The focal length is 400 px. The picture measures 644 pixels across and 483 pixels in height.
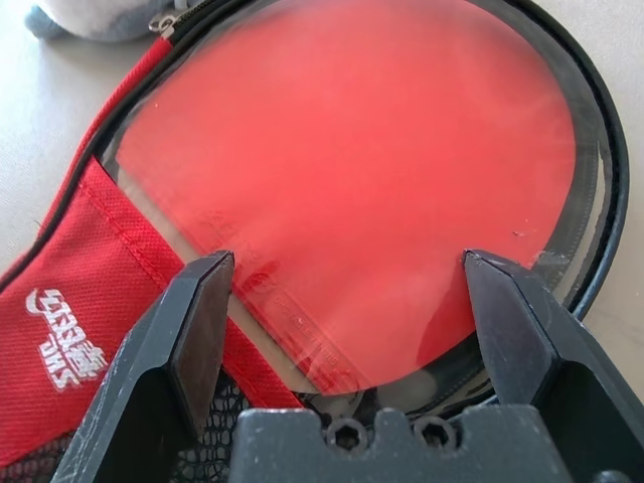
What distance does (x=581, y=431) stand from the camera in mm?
70

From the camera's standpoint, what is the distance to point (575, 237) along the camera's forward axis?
11.5 centimetres

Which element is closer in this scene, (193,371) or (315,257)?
(193,371)

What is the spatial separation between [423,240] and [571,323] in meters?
0.048

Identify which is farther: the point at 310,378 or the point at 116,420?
the point at 310,378

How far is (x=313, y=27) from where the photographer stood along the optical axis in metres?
0.154

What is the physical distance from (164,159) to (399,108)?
83 mm

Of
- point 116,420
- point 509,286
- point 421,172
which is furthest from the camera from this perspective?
point 421,172

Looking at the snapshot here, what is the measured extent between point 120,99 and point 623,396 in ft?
0.553

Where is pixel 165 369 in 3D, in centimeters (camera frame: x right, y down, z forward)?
(-2.7, 2.3, 7.1)

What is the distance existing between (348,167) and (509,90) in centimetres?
6.3

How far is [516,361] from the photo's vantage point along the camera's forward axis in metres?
0.084

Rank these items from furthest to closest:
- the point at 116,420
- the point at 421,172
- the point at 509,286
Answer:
the point at 421,172 > the point at 509,286 > the point at 116,420

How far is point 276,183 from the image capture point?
0.130m

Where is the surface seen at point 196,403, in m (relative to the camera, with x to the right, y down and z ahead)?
(-0.025, 0.034, 0.082)

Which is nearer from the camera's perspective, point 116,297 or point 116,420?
point 116,420

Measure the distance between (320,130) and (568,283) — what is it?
9.0cm

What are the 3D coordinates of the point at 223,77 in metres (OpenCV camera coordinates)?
(-0.035, -0.062, 0.149)

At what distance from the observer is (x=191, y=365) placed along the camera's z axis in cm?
8.0

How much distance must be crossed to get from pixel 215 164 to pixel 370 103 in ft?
0.189

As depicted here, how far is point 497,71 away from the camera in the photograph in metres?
0.138

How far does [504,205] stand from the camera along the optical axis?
0.121 metres

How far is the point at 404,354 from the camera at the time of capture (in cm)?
10.9
